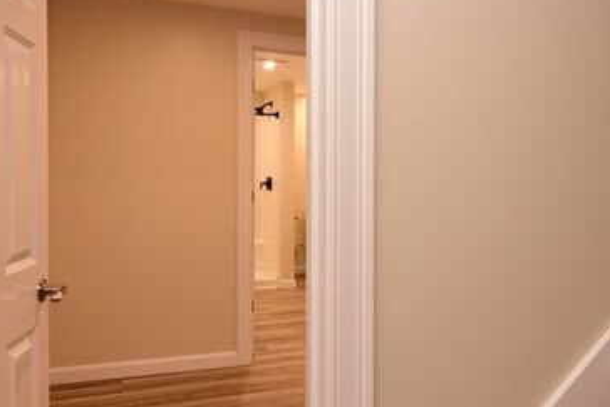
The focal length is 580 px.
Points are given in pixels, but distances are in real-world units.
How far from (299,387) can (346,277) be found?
2.54 metres

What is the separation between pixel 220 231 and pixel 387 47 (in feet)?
9.59

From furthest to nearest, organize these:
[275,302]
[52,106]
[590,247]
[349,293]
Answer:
[275,302] → [52,106] → [590,247] → [349,293]

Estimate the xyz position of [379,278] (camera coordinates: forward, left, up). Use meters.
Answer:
(1.27, -0.17, -0.17)

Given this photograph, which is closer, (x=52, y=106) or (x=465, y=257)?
(x=465, y=257)

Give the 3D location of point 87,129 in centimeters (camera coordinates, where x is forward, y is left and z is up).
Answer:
(380, 137, 46)

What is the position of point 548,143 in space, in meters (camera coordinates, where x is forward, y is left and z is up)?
(1.44, -0.62, 0.15)

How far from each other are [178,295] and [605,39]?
314cm

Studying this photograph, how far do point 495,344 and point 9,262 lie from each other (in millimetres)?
1250

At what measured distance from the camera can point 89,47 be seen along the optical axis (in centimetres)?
381

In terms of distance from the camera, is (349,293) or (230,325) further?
(230,325)

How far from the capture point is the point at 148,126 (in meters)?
3.91

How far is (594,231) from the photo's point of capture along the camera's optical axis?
149 cm

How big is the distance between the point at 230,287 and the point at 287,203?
329 cm

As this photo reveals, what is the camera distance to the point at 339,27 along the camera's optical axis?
4.05ft

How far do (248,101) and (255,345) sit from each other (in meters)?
1.88

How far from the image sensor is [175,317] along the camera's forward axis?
12.9 feet

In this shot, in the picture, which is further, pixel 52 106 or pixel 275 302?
pixel 275 302

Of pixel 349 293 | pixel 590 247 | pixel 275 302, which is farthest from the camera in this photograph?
pixel 275 302

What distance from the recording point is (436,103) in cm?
133

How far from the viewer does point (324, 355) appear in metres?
1.23

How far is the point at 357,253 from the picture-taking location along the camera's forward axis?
124cm

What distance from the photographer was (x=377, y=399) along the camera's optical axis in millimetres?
1273
